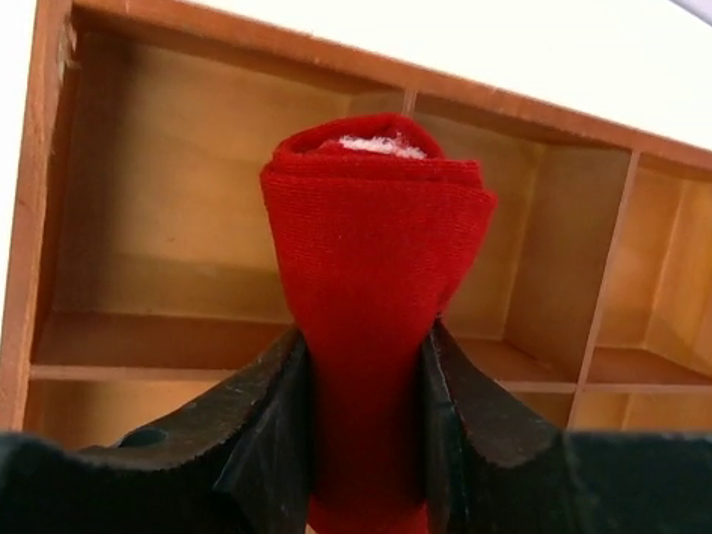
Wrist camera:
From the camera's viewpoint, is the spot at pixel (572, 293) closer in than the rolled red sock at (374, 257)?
no
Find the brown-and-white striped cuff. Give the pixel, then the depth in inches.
I don't see any brown-and-white striped cuff in this image.
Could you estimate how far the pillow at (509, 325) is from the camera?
I don't see any pillow in this image.
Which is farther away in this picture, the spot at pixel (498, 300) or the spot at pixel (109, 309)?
The farther one is the spot at pixel (498, 300).
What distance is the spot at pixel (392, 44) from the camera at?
7.7 inches from the camera.
